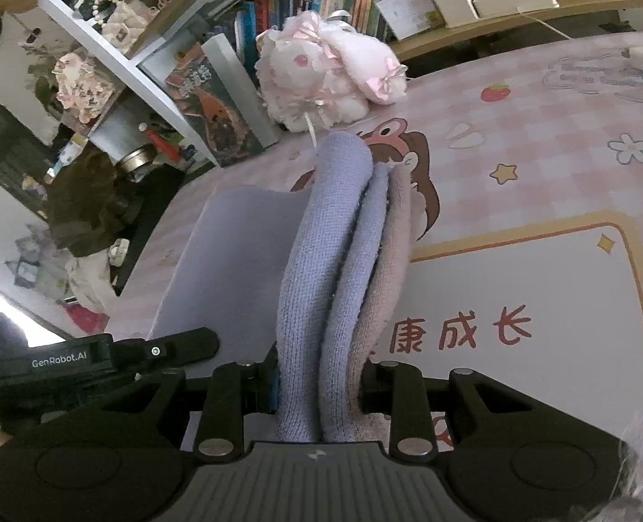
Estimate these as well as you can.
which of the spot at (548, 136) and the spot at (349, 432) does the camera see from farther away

spot at (548, 136)

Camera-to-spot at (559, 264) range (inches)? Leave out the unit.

7.3

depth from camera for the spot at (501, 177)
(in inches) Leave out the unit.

10.1

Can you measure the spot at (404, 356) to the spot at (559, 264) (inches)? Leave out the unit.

5.0

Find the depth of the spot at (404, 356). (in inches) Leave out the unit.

8.8

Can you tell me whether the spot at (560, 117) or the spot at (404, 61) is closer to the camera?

spot at (560, 117)

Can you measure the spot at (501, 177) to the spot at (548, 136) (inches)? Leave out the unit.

2.7

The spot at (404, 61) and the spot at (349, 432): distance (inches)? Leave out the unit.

22.0

